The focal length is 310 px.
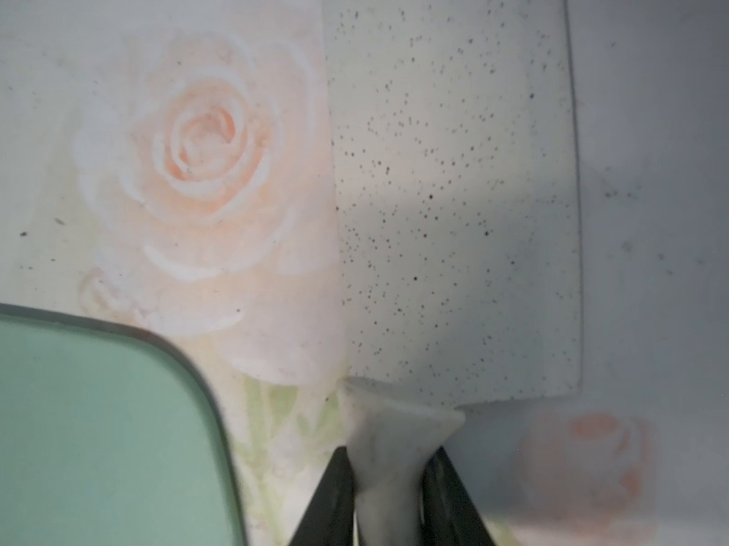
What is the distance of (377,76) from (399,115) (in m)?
0.013

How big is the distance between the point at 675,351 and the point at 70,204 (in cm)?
20.2

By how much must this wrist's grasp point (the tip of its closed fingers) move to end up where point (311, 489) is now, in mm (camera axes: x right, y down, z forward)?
(-27, 17, 11)

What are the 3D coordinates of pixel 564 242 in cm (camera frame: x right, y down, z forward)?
(5.8, -0.8, 8.6)

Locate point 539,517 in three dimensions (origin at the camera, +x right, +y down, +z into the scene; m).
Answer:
(0.055, 0.071, 0.092)

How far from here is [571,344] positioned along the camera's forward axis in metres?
0.087

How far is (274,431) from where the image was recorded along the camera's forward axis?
106 mm

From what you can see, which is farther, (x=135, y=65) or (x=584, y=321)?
(x=135, y=65)

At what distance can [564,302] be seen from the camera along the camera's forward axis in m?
0.087

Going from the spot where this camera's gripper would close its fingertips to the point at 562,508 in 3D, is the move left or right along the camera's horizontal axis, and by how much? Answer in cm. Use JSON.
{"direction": "right", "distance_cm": 5.2}

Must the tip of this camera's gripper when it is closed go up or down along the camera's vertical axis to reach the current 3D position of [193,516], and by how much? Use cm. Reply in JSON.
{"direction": "down", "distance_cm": 3.0}

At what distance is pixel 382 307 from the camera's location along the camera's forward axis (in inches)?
3.77

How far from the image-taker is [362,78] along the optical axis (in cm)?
9.4

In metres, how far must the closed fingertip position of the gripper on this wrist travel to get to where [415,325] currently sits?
0.038

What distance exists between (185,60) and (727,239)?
169 millimetres

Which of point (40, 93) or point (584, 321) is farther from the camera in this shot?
point (40, 93)

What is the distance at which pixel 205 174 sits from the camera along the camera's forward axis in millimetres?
106

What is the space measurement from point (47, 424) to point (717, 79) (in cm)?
24.2

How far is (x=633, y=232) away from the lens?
3.29 inches

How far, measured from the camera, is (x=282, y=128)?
0.329 feet

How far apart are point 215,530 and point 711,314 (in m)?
0.171

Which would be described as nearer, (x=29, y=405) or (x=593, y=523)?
(x=593, y=523)

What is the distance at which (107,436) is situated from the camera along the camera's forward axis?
117mm

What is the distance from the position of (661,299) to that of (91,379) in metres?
0.190

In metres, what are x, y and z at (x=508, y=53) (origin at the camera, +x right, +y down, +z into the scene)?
(0.041, -0.058, 0.086)
